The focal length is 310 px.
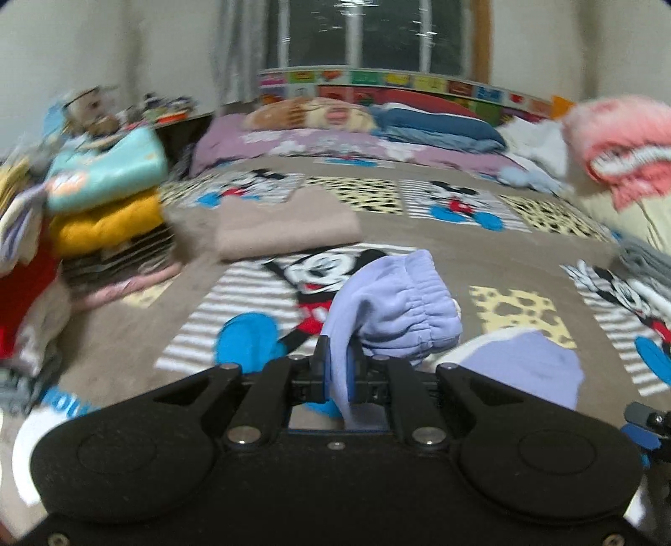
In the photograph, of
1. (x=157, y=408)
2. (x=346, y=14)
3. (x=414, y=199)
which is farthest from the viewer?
(x=346, y=14)

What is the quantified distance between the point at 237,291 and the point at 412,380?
36.4cm

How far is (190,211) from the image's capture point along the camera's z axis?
68.7 cm

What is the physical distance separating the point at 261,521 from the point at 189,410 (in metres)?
0.037

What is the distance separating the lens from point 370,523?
3.8 cm

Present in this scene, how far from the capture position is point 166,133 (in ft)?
5.368

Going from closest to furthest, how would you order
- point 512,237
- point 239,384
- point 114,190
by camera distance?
1. point 239,384
2. point 114,190
3. point 512,237

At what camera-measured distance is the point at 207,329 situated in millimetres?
346

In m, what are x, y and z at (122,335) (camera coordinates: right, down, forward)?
(-0.271, 0.081, 0.321)

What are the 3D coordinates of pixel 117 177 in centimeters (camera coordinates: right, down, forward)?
(-28.1, -12.1, 31.4)

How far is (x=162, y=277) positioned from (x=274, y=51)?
1549 millimetres

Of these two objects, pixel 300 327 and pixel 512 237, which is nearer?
pixel 300 327

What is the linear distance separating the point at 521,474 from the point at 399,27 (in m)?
1.850

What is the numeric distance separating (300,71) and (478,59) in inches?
39.43

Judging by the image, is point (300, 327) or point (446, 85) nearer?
point (300, 327)

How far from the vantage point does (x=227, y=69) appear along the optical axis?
1.342 m

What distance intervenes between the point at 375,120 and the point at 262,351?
116.4 centimetres

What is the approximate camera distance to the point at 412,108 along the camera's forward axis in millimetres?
1235

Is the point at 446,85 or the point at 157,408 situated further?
the point at 446,85

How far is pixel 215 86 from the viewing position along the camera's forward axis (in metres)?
1.441

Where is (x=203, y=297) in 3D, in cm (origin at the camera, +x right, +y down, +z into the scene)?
(-18.3, 3.6, 39.9)

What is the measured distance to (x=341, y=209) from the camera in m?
0.547

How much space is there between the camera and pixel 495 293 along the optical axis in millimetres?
422
